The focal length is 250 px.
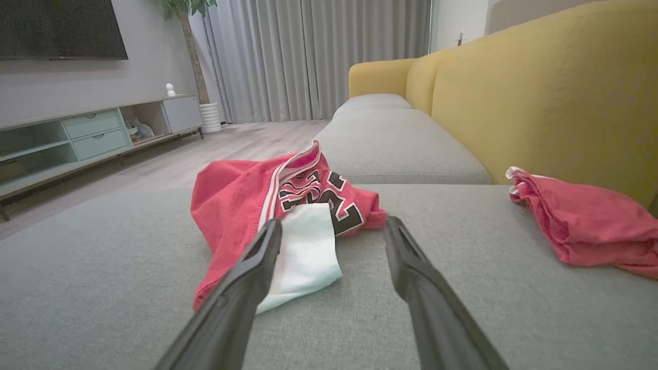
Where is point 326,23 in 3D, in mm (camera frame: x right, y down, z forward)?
(-34, -2279, 3131)

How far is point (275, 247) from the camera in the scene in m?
0.096

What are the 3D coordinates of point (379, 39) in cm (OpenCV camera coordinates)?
(62.5, -205.8, 311.6)

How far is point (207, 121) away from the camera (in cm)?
310.7

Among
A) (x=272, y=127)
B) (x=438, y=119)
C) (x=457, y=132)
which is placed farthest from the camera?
(x=272, y=127)

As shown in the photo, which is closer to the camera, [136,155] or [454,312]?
[454,312]

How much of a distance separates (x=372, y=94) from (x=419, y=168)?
2249 mm

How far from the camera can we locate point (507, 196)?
387 mm

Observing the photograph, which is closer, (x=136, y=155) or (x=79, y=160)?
(x=79, y=160)

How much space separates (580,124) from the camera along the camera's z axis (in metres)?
0.464

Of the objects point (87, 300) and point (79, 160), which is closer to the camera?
point (87, 300)

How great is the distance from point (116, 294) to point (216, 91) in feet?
13.516

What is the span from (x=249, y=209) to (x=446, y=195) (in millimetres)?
298

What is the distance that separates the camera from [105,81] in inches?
83.64

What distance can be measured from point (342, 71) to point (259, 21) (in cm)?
123.6

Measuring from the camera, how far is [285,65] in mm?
3418

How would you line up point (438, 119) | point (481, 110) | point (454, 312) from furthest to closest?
point (438, 119)
point (481, 110)
point (454, 312)

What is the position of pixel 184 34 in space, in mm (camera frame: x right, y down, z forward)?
(-1635, -1931, 2794)

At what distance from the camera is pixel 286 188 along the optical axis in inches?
10.70

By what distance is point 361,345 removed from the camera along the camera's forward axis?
0.190m

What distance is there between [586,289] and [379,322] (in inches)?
7.61

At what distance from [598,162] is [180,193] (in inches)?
32.77

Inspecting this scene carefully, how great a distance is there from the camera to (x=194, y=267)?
27.7 centimetres
